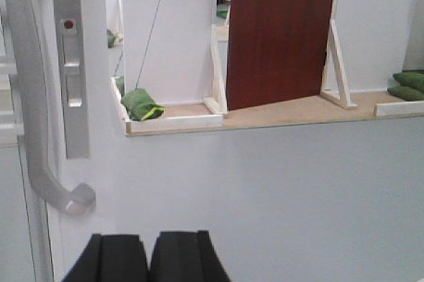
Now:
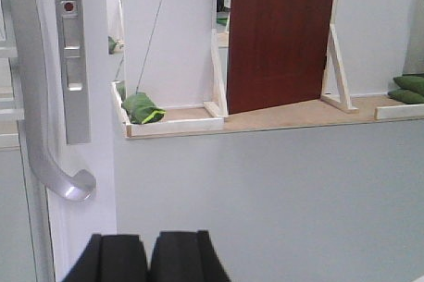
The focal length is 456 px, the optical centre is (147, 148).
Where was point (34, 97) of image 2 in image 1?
[34, 115]
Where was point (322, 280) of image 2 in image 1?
[320, 279]
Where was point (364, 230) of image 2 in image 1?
[362, 229]
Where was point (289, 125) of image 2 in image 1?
[288, 122]
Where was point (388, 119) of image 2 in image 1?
[387, 116]
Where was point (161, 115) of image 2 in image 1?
[160, 111]
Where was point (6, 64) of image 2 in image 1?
[7, 79]
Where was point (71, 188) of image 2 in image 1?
[71, 202]
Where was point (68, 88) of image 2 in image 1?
[68, 104]
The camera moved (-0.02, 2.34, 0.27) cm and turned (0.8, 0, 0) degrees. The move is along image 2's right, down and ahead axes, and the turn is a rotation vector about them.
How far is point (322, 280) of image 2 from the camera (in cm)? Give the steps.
In image 1: (320, 279)
Lens distortion: small
Without the rotation = (320, 279) rotated by (-0.8, 0, 0) degrees = (321, 286)
Parallax in y = 286 - 280 = 6 px, too small to triangulate
Depth by eye: about 156.4 cm
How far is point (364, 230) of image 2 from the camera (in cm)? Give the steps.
In image 1: (362, 229)
Lens distortion: small
Without the rotation = (362, 229) rotated by (-0.8, 0, 0) degrees = (363, 236)
Parallax in y = 236 - 230 = 6 px, too small to triangulate
Depth by eye: about 184.4 cm
